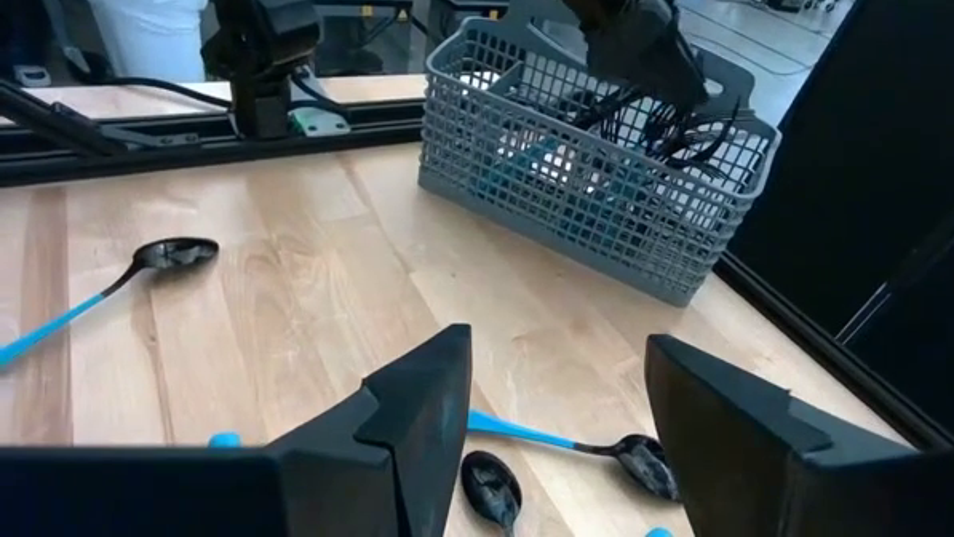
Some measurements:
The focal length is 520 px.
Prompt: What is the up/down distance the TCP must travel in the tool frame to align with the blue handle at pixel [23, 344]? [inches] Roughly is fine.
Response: down: 4

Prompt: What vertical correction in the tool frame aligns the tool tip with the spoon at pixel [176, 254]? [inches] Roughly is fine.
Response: down: 3

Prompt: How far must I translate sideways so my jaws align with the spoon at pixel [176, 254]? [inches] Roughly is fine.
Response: left: 11

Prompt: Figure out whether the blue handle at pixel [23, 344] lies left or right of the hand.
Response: left

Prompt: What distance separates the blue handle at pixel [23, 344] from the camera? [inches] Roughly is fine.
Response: 13

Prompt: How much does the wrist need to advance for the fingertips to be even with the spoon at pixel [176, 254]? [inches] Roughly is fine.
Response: 11

